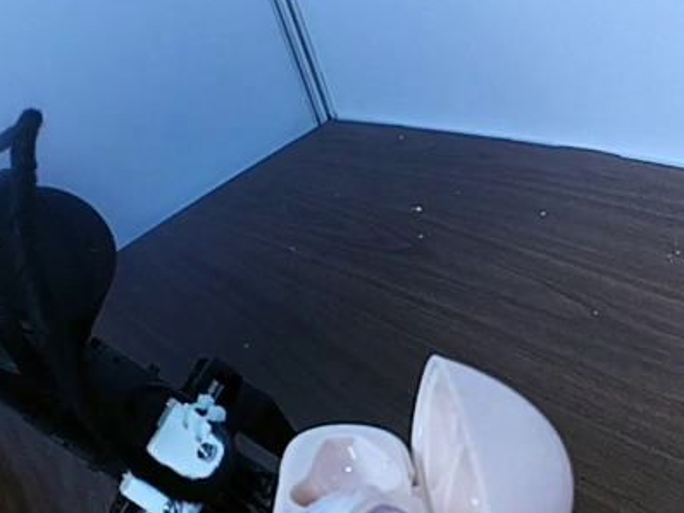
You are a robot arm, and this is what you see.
what is distance between the surface at 323,265 and the surface at 598,162
(in mm)
318 millimetres.
how far away is the surface at 97,157 from the surface at 503,112
(in mm)
570 millimetres.
Compare the depth of the surface at 503,112 and the surface at 386,124. Which is farther?
The surface at 386,124.
Which has the larger depth value, the surface at 350,183 or the surface at 323,265?
The surface at 350,183.
Which object, the surface at 97,157 or the surface at 598,162, has more distance to the camera?
The surface at 97,157.
Work out how far the surface at 350,183 is from the surface at 386,124. (in mm)
188 millimetres.
